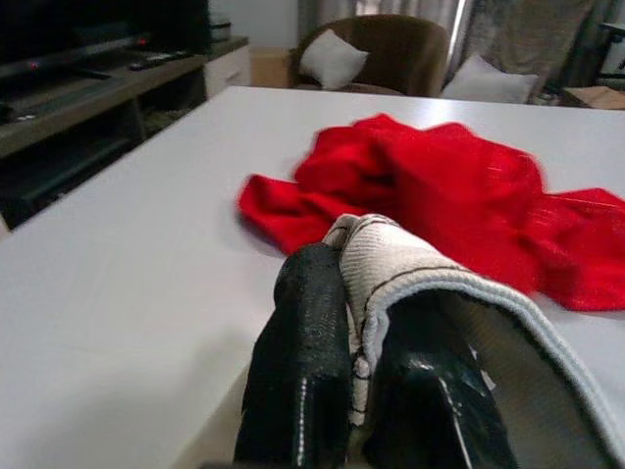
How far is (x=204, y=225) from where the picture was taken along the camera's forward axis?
32.7cm

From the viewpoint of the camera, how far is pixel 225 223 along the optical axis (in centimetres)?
32.9

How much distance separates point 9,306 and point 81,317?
0.051 m

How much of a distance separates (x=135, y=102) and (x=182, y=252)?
930mm

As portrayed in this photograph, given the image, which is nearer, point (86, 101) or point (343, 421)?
point (343, 421)

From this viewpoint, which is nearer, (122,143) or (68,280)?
(68,280)

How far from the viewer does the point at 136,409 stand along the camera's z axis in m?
0.189

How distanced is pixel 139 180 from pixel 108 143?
0.733 metres

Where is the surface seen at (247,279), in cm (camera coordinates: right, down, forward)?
(-4.4, 3.0, 27.0)

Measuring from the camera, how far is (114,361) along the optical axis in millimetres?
214

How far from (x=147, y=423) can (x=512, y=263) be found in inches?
8.27

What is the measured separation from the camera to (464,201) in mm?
240

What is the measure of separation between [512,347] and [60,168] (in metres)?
1.037

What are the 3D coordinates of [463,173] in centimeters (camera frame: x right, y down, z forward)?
(9.9, -4.0, 26.0)

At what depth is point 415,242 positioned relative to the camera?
0.076 m

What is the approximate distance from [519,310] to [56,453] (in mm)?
198

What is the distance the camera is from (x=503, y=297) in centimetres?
6.2

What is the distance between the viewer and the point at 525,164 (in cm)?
29.0

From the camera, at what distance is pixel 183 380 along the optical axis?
204mm

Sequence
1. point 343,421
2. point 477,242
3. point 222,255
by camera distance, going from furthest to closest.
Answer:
point 222,255 → point 477,242 → point 343,421

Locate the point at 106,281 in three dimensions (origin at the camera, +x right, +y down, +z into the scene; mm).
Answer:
(-139, 32, 270)

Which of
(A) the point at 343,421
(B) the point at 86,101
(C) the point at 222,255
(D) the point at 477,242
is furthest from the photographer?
(B) the point at 86,101

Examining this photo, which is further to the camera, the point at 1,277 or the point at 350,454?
the point at 1,277
